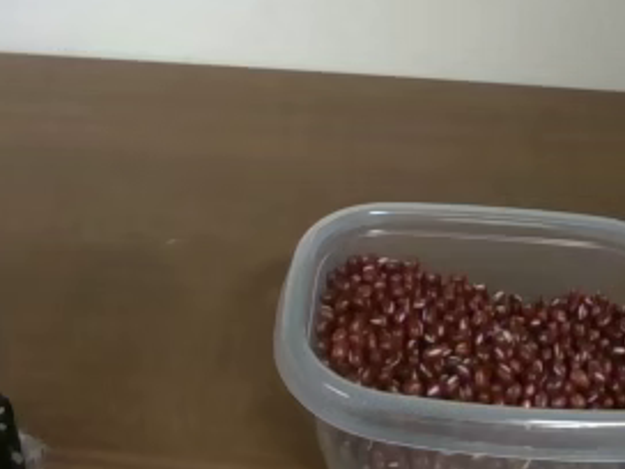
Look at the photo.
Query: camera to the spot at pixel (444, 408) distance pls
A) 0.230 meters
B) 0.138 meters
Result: A
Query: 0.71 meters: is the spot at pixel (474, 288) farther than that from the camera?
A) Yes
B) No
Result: B
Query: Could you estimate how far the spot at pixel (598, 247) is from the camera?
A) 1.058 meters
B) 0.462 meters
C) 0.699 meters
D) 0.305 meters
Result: D
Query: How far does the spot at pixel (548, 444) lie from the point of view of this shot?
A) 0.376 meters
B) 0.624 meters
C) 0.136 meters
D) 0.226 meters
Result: D
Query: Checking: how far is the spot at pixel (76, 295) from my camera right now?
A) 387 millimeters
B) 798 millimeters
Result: A
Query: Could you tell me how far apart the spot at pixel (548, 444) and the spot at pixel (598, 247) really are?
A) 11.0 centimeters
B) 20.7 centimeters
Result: A
